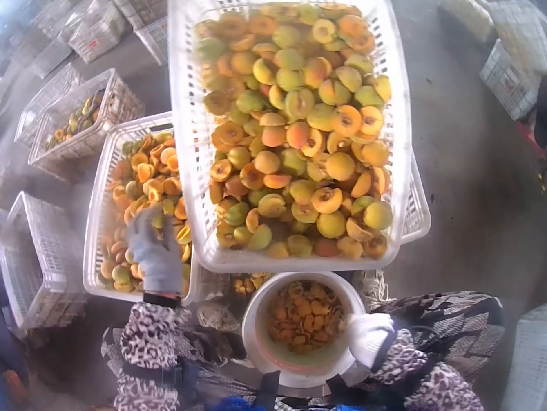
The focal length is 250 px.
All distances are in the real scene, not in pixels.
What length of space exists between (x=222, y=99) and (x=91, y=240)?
525 millimetres

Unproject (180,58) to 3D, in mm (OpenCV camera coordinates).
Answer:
(-138, -237, 330)

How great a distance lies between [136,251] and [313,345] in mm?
573

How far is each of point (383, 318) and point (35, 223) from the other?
45.82 inches

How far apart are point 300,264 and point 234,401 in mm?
270

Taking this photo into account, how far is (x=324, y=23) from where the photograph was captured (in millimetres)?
356

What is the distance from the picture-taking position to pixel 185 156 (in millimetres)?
367

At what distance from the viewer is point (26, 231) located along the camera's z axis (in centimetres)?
75.8

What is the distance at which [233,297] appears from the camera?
734 millimetres

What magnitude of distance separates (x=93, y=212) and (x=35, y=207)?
49.9cm

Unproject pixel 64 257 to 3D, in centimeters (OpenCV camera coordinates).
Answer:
(-81.1, 19.1, 71.4)

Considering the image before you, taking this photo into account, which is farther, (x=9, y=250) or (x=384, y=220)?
(x=9, y=250)

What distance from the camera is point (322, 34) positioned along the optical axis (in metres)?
0.369

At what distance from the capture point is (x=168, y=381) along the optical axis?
28.2cm

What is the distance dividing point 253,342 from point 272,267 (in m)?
0.219

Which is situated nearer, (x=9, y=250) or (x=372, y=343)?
(x=372, y=343)

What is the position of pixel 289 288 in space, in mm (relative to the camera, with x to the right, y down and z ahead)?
(52, 239, 705)

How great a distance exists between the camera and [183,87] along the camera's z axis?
34.9cm

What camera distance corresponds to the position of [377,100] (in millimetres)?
372

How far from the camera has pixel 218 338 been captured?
551 millimetres
